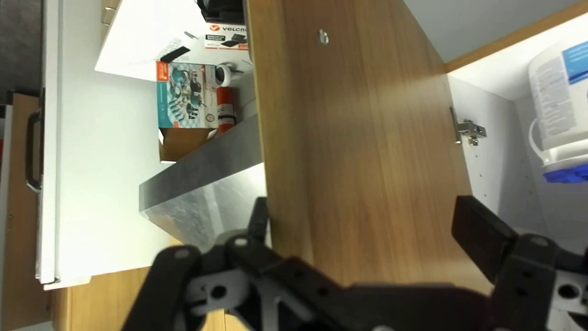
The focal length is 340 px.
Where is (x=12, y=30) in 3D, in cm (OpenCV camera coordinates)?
(-209.7, -100.8, 249.7)

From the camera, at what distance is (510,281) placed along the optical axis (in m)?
0.089

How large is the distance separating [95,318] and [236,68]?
1183 mm

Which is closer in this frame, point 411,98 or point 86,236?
point 411,98

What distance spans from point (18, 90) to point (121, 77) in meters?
2.767

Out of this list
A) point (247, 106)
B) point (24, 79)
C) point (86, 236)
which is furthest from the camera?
point (24, 79)

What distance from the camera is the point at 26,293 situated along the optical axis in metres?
2.600

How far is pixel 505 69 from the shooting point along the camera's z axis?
1.661 ft

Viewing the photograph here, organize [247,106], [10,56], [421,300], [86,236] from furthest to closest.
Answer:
[10,56]
[247,106]
[86,236]
[421,300]

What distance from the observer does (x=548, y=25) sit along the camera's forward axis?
0.424 meters

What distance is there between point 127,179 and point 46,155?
289 millimetres

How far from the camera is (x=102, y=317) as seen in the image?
4.484 feet

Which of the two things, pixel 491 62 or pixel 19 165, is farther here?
pixel 19 165

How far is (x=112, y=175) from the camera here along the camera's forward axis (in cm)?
136.5

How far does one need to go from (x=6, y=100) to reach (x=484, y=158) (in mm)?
4308

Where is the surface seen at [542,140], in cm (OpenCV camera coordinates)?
(33.9, -3.5, 46.3)

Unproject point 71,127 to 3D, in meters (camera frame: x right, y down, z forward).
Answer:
(-0.893, -0.156, 1.346)

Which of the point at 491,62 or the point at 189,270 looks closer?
the point at 189,270

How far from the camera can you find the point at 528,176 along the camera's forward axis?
58.2 cm

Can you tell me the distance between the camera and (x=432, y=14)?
915mm

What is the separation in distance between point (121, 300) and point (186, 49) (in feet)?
3.470

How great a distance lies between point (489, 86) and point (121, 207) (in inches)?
52.25

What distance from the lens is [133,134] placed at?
1.452 meters
